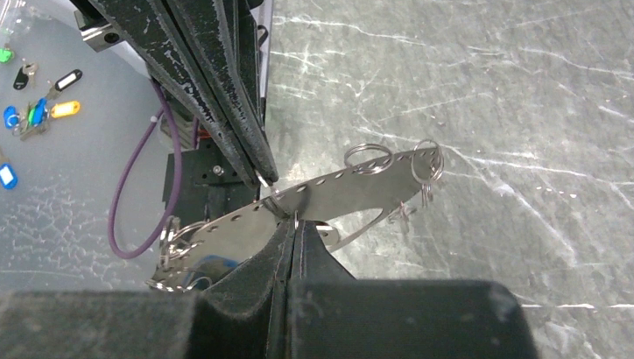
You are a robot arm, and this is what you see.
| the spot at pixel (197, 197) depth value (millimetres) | 458 |
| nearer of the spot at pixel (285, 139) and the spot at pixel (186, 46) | spot at pixel (186, 46) |
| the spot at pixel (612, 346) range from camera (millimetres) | 315 |
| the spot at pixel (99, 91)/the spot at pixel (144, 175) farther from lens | spot at pixel (99, 91) |
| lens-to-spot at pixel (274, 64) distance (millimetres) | 509 |
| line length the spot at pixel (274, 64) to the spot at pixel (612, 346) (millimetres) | 465 |
